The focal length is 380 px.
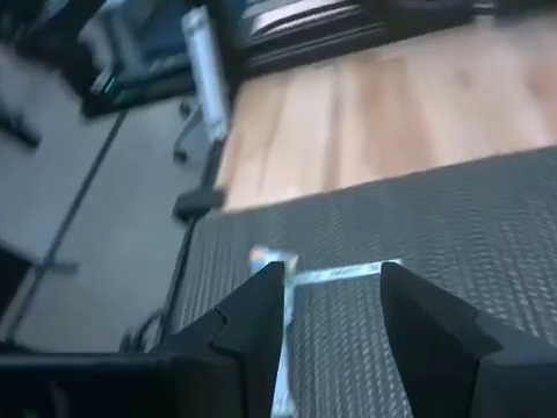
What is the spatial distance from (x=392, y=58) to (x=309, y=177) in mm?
188

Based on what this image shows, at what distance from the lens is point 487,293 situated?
251 millimetres

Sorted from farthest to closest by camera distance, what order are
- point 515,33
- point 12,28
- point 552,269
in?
1. point 12,28
2. point 515,33
3. point 552,269

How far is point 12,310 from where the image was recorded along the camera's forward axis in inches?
65.58

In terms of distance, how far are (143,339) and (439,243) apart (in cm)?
25.0

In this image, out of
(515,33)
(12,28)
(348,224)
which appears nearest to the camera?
(348,224)

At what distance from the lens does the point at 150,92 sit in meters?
0.58

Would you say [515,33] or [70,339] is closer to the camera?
[515,33]

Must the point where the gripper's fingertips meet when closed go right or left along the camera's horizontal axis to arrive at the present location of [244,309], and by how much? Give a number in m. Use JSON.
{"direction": "left", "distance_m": 0.023}

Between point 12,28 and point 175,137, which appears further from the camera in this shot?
point 175,137

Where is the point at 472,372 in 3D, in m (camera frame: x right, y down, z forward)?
(0.031, 0.026, 0.058)

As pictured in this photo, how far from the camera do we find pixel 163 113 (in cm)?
223.0

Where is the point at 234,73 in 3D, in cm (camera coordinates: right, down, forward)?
(-5.8, -18.2, 51.0)

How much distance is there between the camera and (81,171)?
218.5cm

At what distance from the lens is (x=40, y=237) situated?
1.96m

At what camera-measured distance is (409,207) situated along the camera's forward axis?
12.34 inches

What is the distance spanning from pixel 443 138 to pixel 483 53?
0.410 feet

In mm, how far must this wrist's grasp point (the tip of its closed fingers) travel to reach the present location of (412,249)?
203

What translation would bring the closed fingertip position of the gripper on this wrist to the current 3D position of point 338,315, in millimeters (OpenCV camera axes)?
(30, 61, 175)

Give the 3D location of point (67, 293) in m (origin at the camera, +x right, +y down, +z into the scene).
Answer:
(-0.901, 0.361, 1.646)

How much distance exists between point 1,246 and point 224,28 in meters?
1.73

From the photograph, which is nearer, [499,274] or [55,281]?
[499,274]

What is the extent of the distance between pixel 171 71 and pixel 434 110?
15.99 inches

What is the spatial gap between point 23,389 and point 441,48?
1.557 feet

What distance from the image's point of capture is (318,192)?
35.9 cm

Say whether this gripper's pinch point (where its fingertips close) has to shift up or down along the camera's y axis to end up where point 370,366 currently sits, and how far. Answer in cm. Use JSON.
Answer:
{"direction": "down", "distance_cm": 8.9}

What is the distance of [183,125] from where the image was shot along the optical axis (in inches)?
81.41
